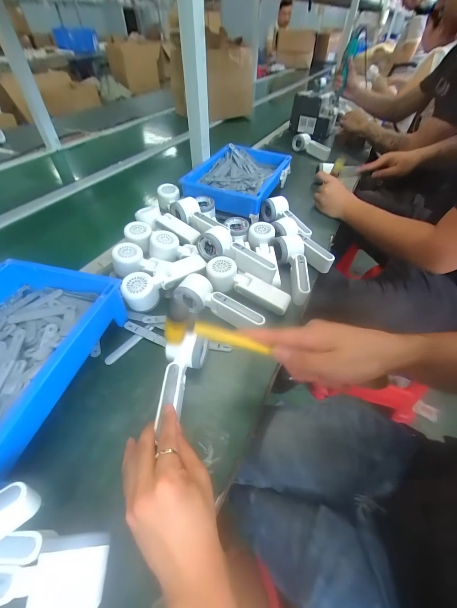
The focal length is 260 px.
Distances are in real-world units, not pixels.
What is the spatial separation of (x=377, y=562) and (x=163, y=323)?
0.434m

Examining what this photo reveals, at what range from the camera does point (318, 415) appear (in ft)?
1.477

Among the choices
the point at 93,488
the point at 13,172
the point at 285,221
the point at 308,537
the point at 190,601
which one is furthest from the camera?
the point at 13,172

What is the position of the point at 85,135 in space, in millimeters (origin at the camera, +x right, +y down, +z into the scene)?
(-625, -739, 1125)

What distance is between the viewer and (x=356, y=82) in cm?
116.6

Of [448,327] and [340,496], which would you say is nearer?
[340,496]

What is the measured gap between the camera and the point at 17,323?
0.389 m

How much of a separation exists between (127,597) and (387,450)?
1.262 feet

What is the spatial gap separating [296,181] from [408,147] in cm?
37.9

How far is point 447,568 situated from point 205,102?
3.197ft

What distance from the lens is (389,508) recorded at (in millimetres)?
372

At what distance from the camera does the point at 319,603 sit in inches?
12.59

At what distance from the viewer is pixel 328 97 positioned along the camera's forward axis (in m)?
1.179

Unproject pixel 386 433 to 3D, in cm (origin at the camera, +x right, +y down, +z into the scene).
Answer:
(25.8, 21.2, 42.1)

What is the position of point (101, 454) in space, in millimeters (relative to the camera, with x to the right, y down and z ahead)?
(-160, 189, 324)

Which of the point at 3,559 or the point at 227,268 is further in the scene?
the point at 227,268

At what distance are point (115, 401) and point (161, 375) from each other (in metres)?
0.071

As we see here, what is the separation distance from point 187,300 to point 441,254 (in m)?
0.498

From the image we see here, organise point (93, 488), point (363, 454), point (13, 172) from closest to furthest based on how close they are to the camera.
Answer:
point (93, 488)
point (363, 454)
point (13, 172)

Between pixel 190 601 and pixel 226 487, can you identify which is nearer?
pixel 190 601

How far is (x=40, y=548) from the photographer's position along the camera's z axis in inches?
9.38

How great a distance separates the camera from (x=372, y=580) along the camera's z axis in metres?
0.314

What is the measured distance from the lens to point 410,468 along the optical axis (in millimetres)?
387
